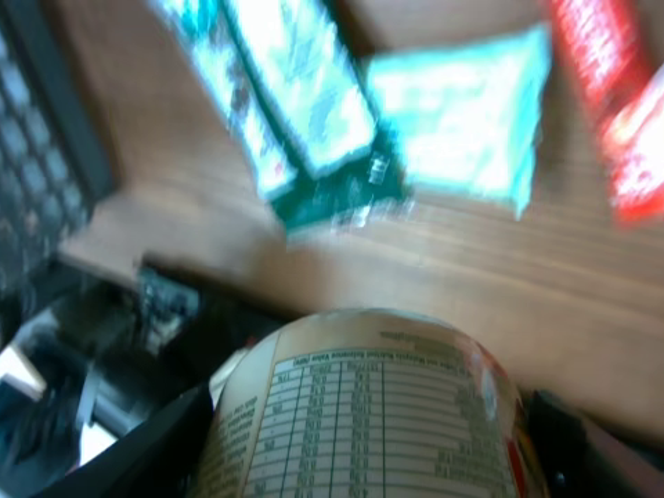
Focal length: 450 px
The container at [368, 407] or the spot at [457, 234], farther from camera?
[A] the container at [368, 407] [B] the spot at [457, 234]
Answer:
B
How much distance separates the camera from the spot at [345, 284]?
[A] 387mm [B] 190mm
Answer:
A
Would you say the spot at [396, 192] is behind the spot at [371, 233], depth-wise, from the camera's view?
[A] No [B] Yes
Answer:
A
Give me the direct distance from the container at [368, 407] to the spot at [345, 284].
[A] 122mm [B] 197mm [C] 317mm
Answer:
C
